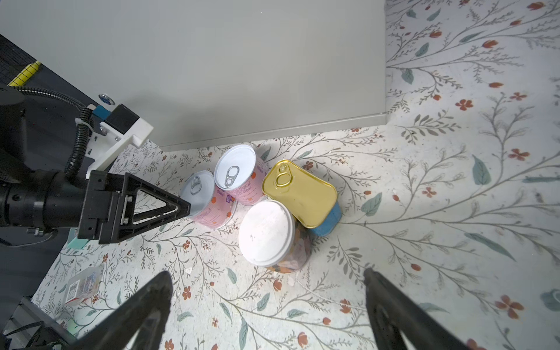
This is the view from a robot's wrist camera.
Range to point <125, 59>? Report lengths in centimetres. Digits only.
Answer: 29.5
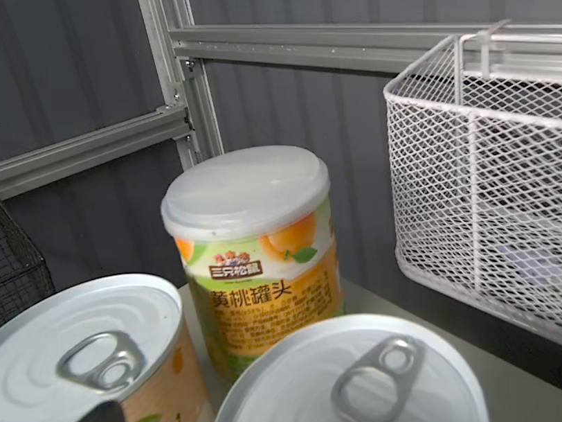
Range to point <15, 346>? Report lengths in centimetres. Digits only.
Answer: 19.4
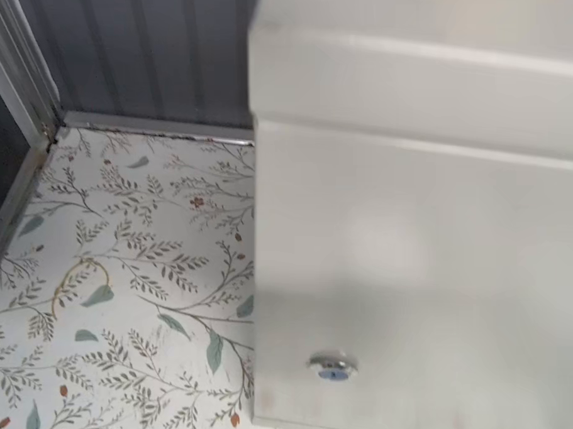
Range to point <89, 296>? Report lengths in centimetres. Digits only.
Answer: 41.4
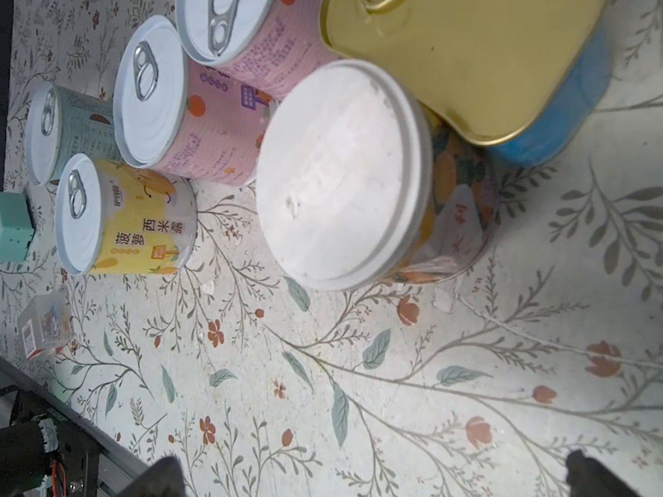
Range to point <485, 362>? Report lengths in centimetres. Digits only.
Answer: 15.7
